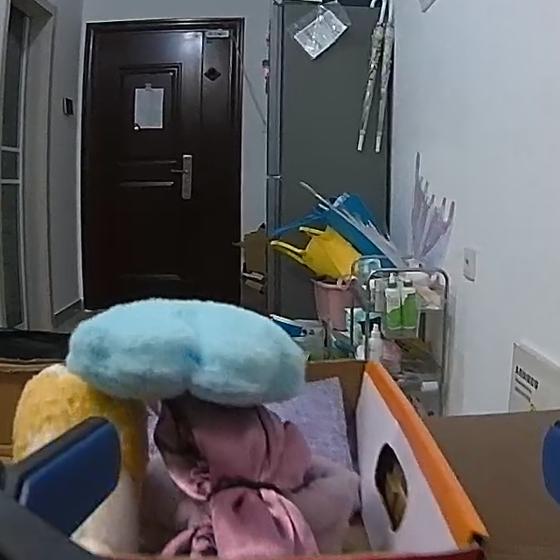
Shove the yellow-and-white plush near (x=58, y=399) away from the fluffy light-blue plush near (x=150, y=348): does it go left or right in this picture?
Left

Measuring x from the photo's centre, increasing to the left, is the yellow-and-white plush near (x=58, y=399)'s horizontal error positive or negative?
Positive

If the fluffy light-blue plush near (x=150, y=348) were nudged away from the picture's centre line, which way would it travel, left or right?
Left

